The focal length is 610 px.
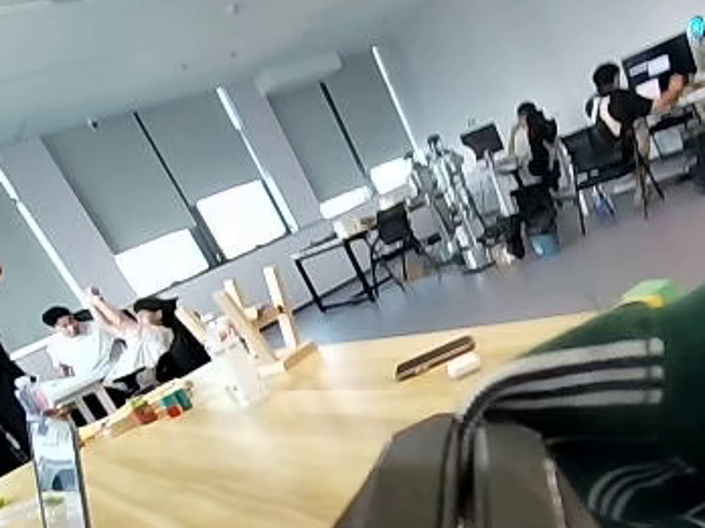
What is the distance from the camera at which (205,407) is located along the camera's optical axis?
1236 mm

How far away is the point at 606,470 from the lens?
93 millimetres

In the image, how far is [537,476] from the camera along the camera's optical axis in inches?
2.52

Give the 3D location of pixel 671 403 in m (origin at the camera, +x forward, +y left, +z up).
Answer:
(0.090, -0.051, -0.022)

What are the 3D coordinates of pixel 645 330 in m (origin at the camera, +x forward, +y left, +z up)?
(0.093, -0.047, -0.010)

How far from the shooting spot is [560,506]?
0.059 meters

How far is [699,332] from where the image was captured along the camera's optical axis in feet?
0.306

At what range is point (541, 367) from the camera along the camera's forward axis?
0.296ft

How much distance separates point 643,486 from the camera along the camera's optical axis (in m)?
0.094

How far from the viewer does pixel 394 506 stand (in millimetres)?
60

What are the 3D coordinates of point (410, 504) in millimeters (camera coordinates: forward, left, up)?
(60, -6, -25)

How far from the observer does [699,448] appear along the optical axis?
0.299ft
